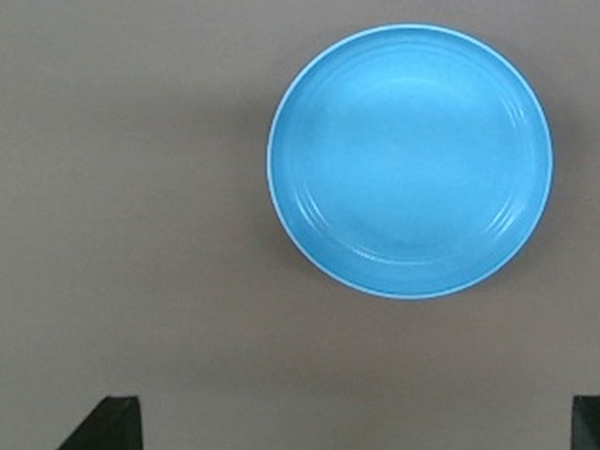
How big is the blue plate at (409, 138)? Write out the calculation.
True size: about 19.6 cm
Edge pixels: (268, 161), (552, 161)
Size in the image = 552 - 268 = 284 px
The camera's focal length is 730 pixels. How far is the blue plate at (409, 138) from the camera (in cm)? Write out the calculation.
Depth = focal length * true size / size in the image = 730 * 19.6 / 284 = 50.4 cm
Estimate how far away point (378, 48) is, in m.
0.498
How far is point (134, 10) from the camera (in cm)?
50.1
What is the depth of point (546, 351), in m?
0.565
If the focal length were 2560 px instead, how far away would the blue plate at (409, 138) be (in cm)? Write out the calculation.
Depth = focal length * true size / size in the image = 2560 * 19.6 / 284 = 176.7 cm
